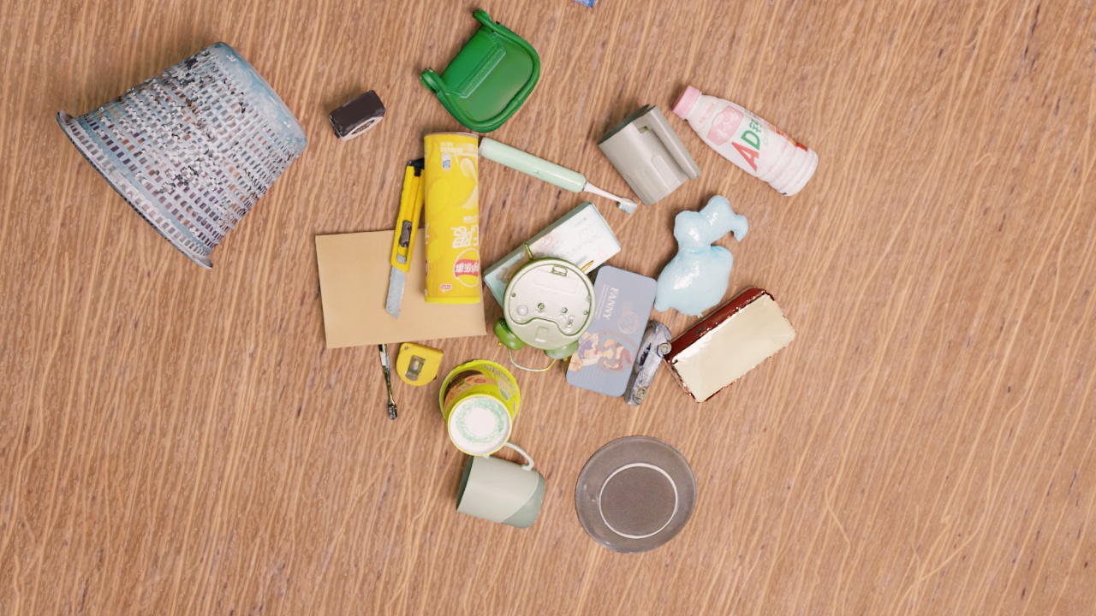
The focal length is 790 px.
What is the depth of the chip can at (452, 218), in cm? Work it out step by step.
Edge pixels: (451, 132), (453, 304)
Actual size parallel to the image plane ≈ 21.9 cm
Apparent size = √((453 − 451)² + (304 − 132)²) = 172 px
Depth = focal length × actual size / apparent size = 790 × 21.9 / 172 = 100.6 cm
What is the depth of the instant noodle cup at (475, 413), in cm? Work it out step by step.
Edge pixels: (479, 359), (479, 456)
Actual size parallel to the image plane ≈ 12.7 cm
Apparent size = 456 − 359 = 97 px
Depth = focal length × actual size / apparent size = 790 × 12.7 / 97 = 103.4 cm
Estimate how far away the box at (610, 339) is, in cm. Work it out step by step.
Edge pixels: (630, 271), (594, 391)
Actual size parallel to the image plane ≈ 16.9 cm
Apparent size = √((630 − 594)² + (391 − 271)²) = 125 px
Depth = focal length × actual size / apparent size = 790 × 16.9 / 125 = 106.8 cm
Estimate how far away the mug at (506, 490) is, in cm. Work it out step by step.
Edge pixels: (463, 472), (544, 493)
Actual size parallel to the image plane ≈ 11.5 cm
Apparent size = √((544 − 463)² + (493 − 472)²) = 84 px
Depth = focal length × actual size / apparent size = 790 × 11.5 / 84 = 108.2 cm
